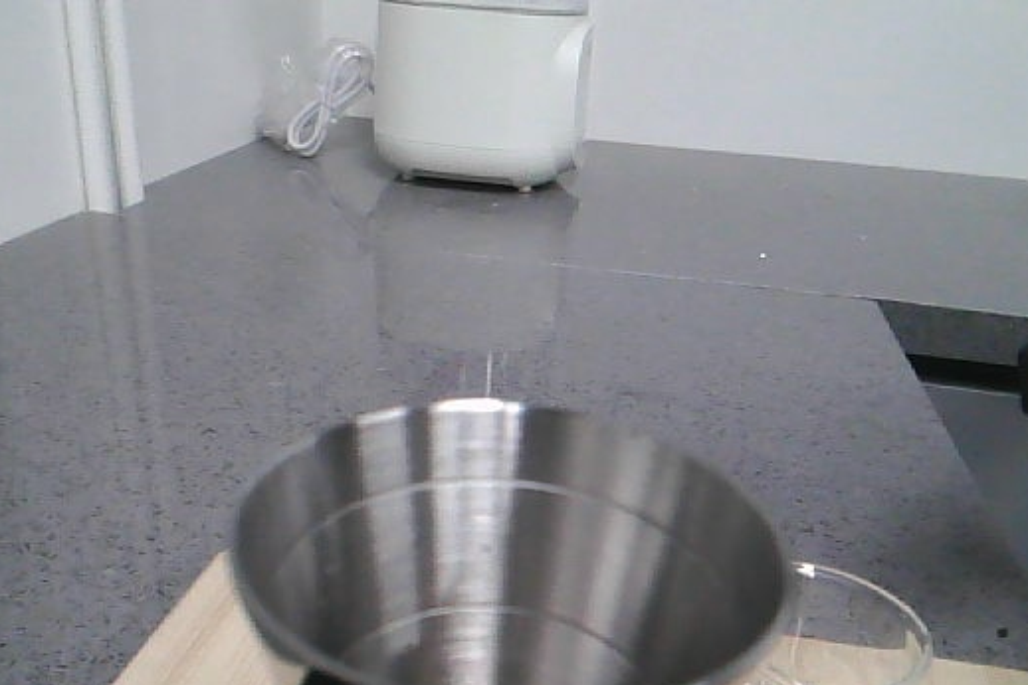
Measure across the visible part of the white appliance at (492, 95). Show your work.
Physical span ~ 20.4 cm
Edges: (377, 95), (585, 95)
Span in the image = 585 - 377 = 208 px
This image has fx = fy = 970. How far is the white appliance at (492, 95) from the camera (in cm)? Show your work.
Distance from the camera = focal length * physical span / span in the image = 970 * 20.4 / 208 = 95.1 cm
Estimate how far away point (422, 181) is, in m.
0.986
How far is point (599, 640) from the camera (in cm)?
11.2
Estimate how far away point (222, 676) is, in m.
0.286
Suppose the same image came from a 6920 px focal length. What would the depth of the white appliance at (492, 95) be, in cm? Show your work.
Distance from the camera = focal length * physical span / span in the image = 6920 * 20.4 / 208 = 678.7 cm
